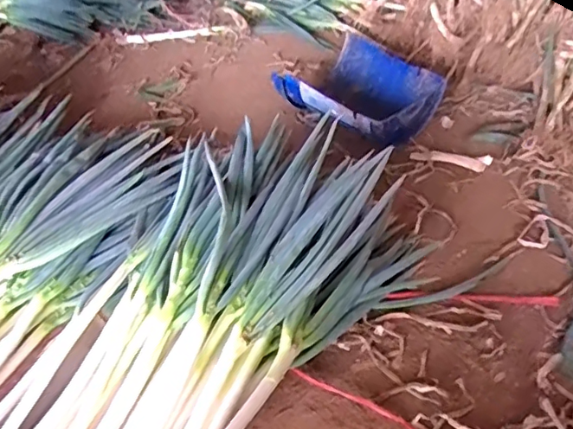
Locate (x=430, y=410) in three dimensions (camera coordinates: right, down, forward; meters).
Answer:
(0.236, 0.322, 0.889)

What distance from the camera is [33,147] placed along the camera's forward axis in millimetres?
1384

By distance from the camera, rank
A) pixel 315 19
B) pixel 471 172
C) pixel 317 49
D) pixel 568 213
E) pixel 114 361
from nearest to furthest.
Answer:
1. pixel 114 361
2. pixel 568 213
3. pixel 471 172
4. pixel 317 49
5. pixel 315 19

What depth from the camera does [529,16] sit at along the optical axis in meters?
1.807

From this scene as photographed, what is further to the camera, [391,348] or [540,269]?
[540,269]

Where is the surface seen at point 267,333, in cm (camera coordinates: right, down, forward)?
(-3.0, 18.3, 83.4)

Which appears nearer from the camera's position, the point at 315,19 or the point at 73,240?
the point at 73,240

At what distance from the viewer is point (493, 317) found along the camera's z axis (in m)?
1.030

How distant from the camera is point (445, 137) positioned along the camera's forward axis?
150.4 centimetres

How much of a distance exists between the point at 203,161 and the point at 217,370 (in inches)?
17.92

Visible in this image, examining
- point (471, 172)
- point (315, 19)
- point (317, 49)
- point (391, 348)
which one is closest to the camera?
point (391, 348)

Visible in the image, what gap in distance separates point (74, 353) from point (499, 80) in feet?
4.850

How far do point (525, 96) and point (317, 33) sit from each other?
0.901 meters

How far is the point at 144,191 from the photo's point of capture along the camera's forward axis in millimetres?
1189

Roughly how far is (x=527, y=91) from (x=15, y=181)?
1.459m

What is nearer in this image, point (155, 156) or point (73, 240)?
point (73, 240)

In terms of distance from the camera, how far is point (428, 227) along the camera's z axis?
47.40 inches

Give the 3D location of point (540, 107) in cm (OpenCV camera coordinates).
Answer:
(73.6, -31.0, 157.0)

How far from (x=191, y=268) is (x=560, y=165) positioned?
99.9 centimetres

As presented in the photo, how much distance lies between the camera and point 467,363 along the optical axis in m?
0.954

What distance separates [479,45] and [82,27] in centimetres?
154.4

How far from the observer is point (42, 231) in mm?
1092

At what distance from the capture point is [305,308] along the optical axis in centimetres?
86.6
